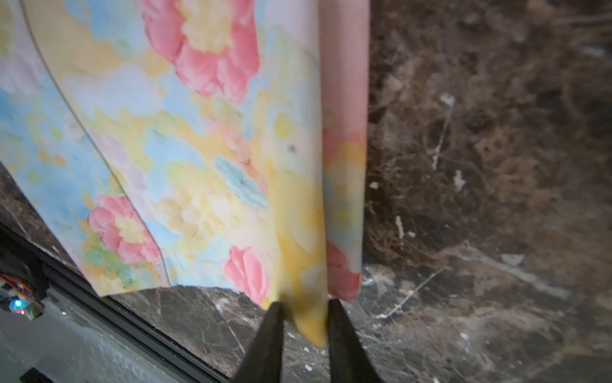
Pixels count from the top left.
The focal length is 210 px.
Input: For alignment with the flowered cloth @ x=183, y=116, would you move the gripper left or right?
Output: Left, no doubt.
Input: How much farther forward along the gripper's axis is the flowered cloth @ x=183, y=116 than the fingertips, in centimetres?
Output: I'd say 3 centimetres.
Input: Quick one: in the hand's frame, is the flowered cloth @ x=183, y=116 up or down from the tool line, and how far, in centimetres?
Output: Move 7 centimetres up.
